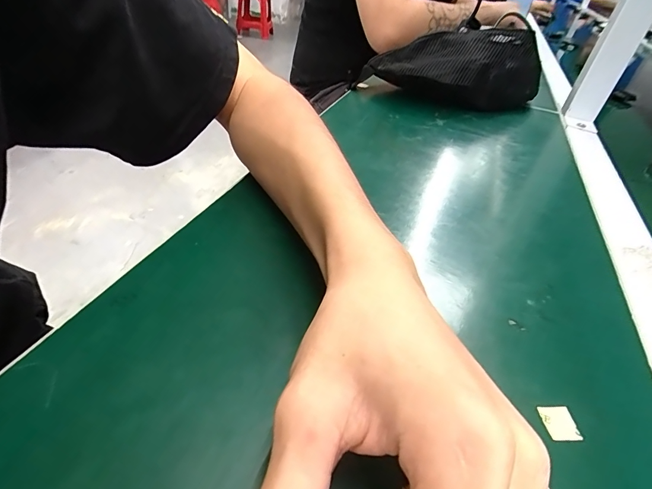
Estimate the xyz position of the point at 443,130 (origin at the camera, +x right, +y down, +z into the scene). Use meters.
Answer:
(0.145, -0.140, 0.452)

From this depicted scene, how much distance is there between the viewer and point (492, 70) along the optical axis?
48.1 cm

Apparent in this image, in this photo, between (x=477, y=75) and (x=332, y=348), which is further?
(x=477, y=75)

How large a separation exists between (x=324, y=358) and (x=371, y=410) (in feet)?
0.08

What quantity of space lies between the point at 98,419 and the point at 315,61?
0.99 meters

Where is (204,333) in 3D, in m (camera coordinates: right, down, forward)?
(-0.064, 0.047, 0.193)

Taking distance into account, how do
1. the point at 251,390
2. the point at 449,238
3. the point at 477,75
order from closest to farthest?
the point at 251,390 → the point at 449,238 → the point at 477,75

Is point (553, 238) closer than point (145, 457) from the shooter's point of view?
No

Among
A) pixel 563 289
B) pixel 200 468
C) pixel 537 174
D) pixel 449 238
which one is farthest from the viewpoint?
pixel 537 174

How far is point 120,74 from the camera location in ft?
0.79

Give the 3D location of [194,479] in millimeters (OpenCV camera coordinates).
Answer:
(-50, 90, 140)

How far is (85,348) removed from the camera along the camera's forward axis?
17.8 cm

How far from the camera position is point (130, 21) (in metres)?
0.23

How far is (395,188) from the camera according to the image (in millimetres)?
328

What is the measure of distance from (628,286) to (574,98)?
1.140 feet

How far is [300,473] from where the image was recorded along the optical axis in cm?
10.8

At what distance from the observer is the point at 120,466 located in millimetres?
140

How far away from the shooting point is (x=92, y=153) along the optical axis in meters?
1.60

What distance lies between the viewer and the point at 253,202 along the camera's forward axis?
0.949 feet

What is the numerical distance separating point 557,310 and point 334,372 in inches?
7.02

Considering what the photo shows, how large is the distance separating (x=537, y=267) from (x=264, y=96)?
0.25 m

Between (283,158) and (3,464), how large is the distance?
20.4cm

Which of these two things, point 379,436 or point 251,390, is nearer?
point 379,436
